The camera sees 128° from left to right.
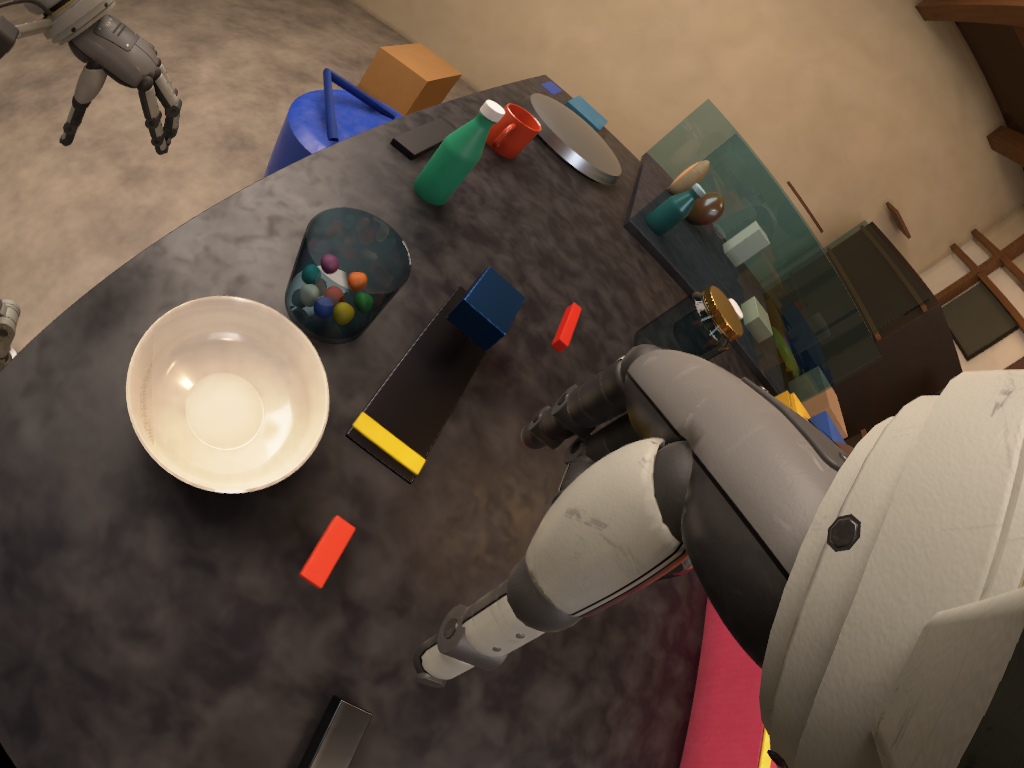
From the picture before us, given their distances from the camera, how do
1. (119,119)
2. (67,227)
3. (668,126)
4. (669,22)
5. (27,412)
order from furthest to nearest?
(668,126) > (669,22) > (119,119) > (67,227) > (27,412)

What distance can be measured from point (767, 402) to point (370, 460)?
0.393 m

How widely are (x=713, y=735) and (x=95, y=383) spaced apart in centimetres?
79.9

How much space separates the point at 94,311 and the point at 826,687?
49.3 centimetres

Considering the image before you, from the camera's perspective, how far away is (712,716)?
0.471 m

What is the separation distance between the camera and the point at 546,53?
2.635 meters

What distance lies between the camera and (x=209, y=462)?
307mm

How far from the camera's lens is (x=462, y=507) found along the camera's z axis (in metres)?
0.456

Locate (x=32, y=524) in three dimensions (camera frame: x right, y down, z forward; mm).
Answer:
(-359, 105, 195)

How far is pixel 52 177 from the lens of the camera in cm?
84.7

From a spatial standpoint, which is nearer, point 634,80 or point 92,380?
point 92,380

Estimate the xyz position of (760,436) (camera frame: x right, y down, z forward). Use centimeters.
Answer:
(3.9, 0.8, 6.4)

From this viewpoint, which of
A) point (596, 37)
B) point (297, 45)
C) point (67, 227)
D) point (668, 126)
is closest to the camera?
point (67, 227)

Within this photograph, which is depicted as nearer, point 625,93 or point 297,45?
point 297,45

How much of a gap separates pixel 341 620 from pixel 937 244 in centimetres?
427.7

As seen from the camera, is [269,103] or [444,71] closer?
[269,103]

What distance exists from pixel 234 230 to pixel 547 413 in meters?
0.450

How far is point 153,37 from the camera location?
129.7 centimetres

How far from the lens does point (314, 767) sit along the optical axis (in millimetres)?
231

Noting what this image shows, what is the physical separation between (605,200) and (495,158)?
1.259 feet

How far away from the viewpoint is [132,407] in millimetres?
249

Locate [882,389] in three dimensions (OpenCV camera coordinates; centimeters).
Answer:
(214.7, 3.2, 204.9)

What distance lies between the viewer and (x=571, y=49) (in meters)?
2.568
